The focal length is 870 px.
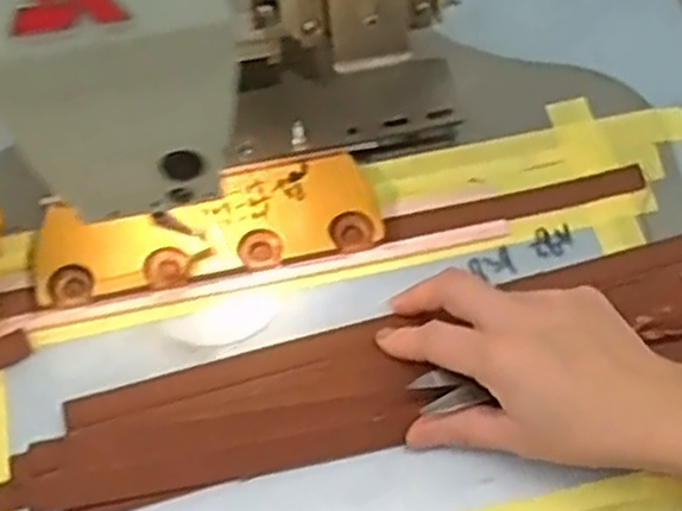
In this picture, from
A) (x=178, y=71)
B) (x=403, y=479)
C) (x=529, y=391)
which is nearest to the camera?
(x=178, y=71)

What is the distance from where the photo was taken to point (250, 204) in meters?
0.486

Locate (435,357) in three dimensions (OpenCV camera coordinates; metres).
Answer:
(0.044, 0.047, 0.399)

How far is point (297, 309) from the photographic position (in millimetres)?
454

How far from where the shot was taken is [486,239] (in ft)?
1.558

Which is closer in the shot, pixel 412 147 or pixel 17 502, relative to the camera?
pixel 17 502

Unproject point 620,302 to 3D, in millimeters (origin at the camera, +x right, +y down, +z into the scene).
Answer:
(145, 24, 443)

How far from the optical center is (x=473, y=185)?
1.625 ft

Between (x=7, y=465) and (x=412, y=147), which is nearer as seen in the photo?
(x=7, y=465)

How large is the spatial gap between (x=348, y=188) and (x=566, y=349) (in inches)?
6.78

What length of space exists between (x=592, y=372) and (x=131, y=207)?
210mm

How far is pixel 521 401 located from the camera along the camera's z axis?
37.3 centimetres

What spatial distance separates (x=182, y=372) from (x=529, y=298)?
17.6 cm

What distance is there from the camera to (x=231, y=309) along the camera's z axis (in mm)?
456

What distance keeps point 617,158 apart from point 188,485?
0.959 ft

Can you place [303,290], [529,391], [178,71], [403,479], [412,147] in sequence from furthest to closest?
[412,147] > [303,290] > [403,479] > [529,391] > [178,71]

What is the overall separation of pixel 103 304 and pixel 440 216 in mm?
185

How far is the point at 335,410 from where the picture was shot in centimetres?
41.2

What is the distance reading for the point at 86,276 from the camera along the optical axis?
0.469 metres

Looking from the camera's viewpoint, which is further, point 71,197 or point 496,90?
point 496,90

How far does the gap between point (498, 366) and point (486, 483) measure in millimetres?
66

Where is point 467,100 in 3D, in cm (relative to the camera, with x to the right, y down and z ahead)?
(7.5, -8.9, 52.1)

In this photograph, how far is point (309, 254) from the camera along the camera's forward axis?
47.0 centimetres
